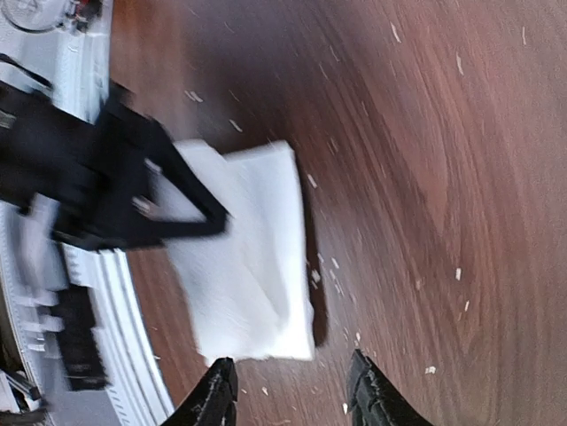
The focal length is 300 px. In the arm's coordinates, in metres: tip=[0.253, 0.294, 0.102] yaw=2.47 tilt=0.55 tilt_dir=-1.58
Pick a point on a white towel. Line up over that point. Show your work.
White towel: pixel (243, 279)
Going straight down, the gripper lands at: (346, 297)
Offset right in the picture ≈ -0.057 m
Offset up in the picture ≈ 0.016 m
Picture right, in the arm's axes = (cos(yaw), sin(yaw)) = (cos(2.47), sin(2.47)) = (-0.783, 0.622)
Picture up, in the arm's axes = (-sin(yaw), cos(yaw)) = (-0.622, -0.783)
Move = offset right · picture right + offset up · picture up = -0.057 · (-0.783, 0.622) + 0.016 · (-0.622, -0.783) = (0.035, -0.048) m
Goal = tip + move = (0.253, 0.294) + (0.035, -0.048) = (0.288, 0.246) m
Length of the move = √(0.035² + (-0.048)²) = 0.059 m
Lined up to begin with (within 0.02 m)? 0.059 ≥ 0.02, so no
